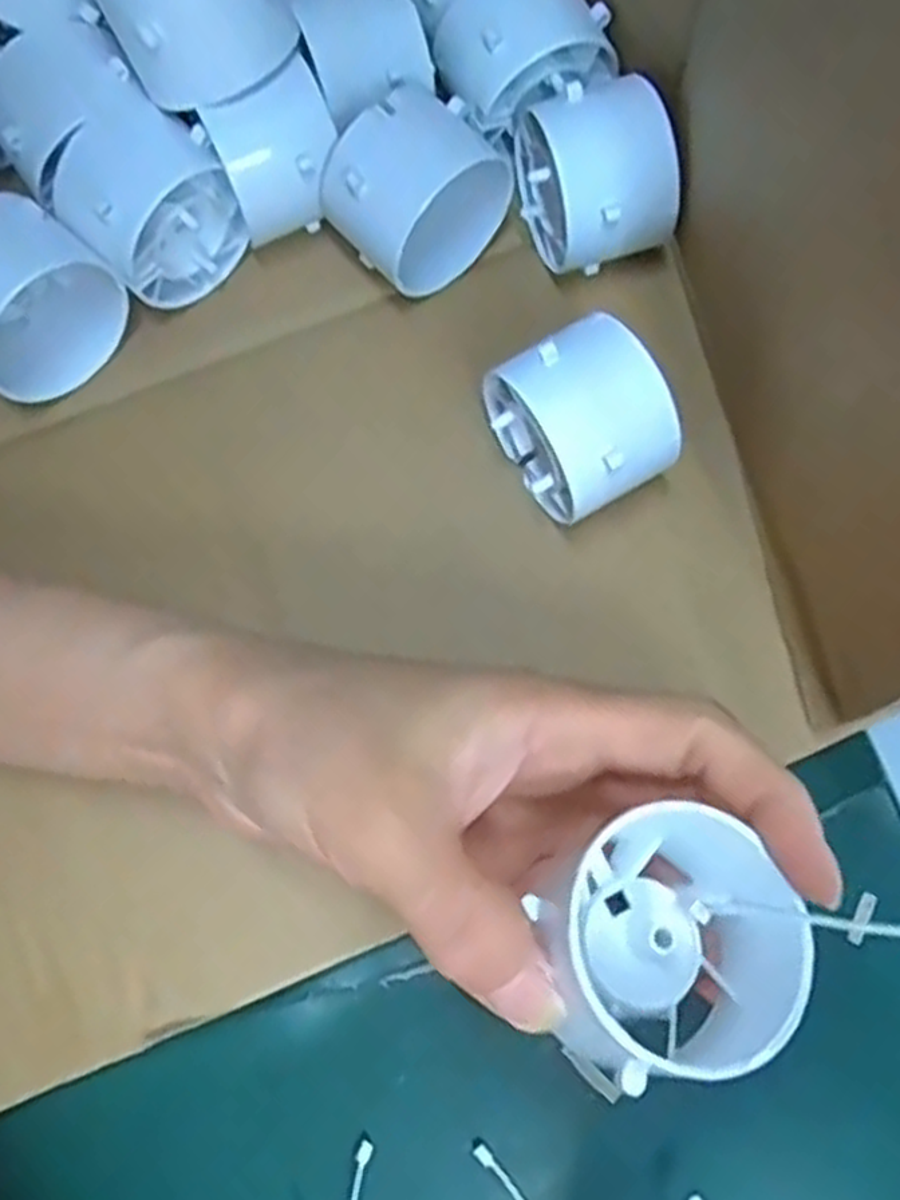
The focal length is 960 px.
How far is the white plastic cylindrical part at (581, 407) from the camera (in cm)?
27.6
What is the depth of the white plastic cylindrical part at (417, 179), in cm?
29.6
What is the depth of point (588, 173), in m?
0.279
